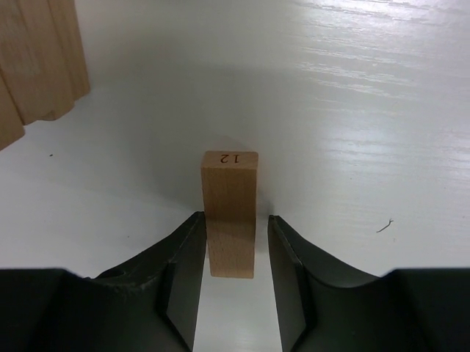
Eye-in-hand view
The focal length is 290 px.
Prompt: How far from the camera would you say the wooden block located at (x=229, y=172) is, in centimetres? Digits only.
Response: 12.2

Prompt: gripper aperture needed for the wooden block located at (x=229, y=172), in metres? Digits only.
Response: 0.024

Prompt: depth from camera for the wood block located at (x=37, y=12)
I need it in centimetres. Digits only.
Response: 8.8

